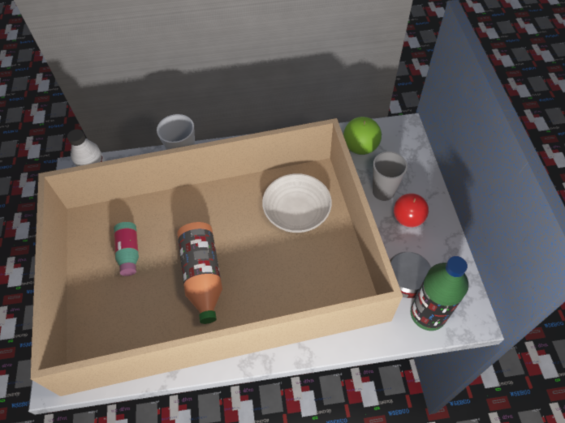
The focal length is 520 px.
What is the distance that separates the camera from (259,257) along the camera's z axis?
1.04 m

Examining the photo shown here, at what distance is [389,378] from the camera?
1.54 m

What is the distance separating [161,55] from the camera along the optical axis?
4.108 feet

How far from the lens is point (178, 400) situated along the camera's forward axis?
1523 millimetres

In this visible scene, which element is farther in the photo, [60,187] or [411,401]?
[411,401]

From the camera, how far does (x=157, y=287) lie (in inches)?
39.69

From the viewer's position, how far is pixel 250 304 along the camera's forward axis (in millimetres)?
985

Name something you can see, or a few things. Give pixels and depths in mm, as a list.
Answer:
- bottle (200, 268): 951 mm
- cup (176, 131): 1150 mm
- can (409, 272): 977 mm

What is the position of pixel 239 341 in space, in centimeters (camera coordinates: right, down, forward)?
(-7.1, 21.7, 87.3)

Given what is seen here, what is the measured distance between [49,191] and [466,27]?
846mm

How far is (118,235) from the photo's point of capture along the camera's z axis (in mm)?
1022

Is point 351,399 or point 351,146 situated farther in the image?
point 351,399

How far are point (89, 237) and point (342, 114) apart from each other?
31.77 inches

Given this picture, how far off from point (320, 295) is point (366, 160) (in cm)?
34.0

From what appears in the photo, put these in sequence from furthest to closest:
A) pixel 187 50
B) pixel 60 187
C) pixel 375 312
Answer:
1. pixel 187 50
2. pixel 60 187
3. pixel 375 312

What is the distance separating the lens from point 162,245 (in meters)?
1.06

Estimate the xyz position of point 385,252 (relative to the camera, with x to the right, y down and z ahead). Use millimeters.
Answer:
(178, 71, 905)

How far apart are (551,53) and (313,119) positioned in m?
1.35
